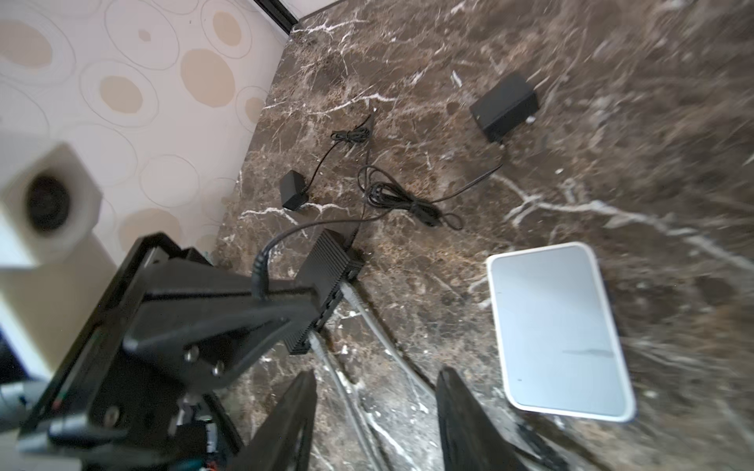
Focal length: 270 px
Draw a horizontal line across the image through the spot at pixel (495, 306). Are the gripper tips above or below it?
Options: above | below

below

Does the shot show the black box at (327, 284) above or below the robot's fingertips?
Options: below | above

above

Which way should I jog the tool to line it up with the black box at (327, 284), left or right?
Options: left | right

left

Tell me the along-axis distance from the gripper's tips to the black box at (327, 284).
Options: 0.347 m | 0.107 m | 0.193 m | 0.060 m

0.193 m

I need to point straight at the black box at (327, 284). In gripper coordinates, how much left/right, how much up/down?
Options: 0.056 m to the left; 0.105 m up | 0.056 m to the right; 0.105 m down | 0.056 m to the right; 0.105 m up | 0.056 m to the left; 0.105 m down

0.056 m to the left; 0.105 m down

